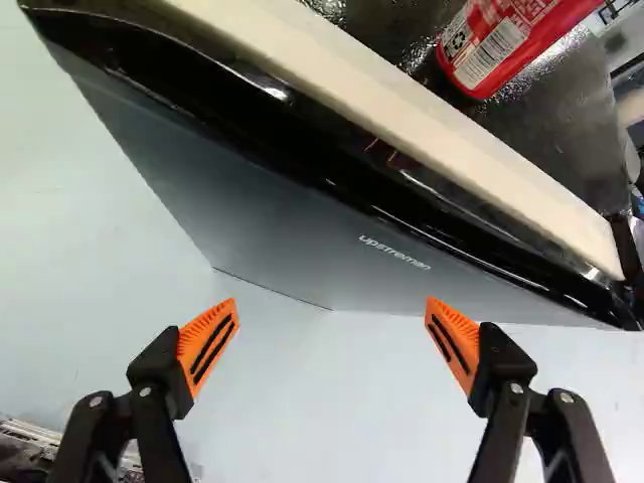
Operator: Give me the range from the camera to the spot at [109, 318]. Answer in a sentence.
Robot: The image puts the spot at [109, 318] at a depth of 69.0cm.
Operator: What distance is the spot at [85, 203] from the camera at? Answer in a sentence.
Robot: The distance from the camera to the spot at [85, 203] is 72.6cm.
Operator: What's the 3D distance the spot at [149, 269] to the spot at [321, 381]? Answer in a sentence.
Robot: The direct distance between the spot at [149, 269] and the spot at [321, 381] works out to 69.0cm.
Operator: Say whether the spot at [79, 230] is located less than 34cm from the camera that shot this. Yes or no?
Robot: No
